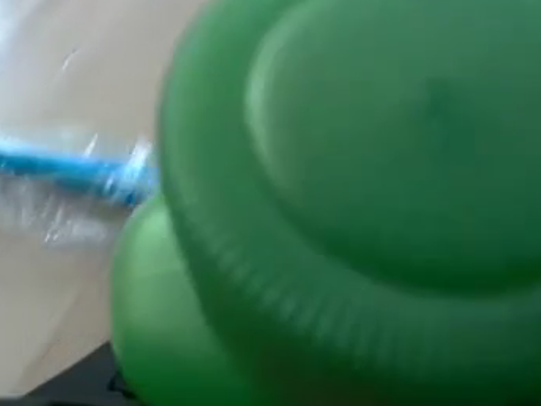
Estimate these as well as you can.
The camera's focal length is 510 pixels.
How much farther from the camera is pixel (126, 16) than pixel (110, 241)?
37 millimetres
Would you say pixel (18, 285) or pixel (139, 33) is farther from the camera?
Pixel (139, 33)
Is pixel (343, 210) out past 100 millimetres from the camera? (yes/no)
No
